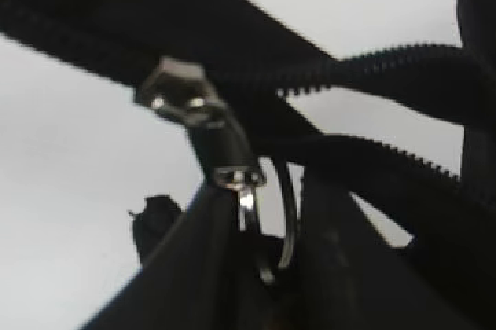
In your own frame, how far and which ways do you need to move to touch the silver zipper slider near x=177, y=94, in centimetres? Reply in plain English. Reaching the silver zipper slider near x=177, y=94 means the fingers travel 1.4 cm to the left, 3.0 cm up and 0.7 cm back.
